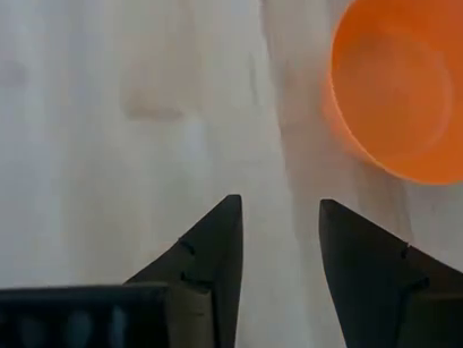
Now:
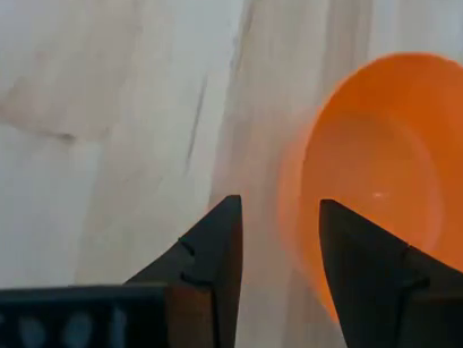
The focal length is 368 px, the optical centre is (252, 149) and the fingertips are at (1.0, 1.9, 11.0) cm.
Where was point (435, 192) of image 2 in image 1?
[445, 75]
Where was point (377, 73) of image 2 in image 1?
out of view
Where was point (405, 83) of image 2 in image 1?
out of view
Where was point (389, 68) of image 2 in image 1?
out of view
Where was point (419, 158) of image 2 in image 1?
[425, 54]
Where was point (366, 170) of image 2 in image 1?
[385, 74]
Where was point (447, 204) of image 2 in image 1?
[456, 81]
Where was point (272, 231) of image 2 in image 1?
[329, 138]
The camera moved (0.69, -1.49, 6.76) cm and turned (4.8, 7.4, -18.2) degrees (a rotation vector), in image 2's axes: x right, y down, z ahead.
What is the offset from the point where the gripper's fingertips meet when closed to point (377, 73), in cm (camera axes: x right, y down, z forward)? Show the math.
In image 1: out of view, so can't triangulate
Depth by eye ≈ 15.8 cm
Right of the camera = (x - centre x) × depth / focal length = (377 - 252) × 15.8 / 368 = 5.4 cm
Down from the camera = (y - centre y) × depth / focal length = (73 - 149) × 15.8 / 368 = -3.3 cm
Offset = (right, down, depth) - fingertips = (5.4, -3.3, 15.8) - (1.0, 1.9, 11.0) = (4.4, -5.2, 4.8) cm
Would closing now pinch that exact spot? no
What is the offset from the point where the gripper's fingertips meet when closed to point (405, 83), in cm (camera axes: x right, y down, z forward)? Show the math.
In image 1: out of view, so can't triangulate
Depth by eye ≈ 16.7 cm
Right of the camera = (x - centre x) × depth / focal length = (405 - 252) × 16.7 / 368 = 6.9 cm
Down from the camera = (y - centre y) × depth / focal length = (83 - 149) × 16.7 / 368 = -3.0 cm
Offset = (right, down, depth) - fingertips = (6.9, -3.0, 16.7) - (1.0, 1.9, 11.0) = (5.9, -4.9, 5.7) cm
Would closing now pinch that exact spot? no
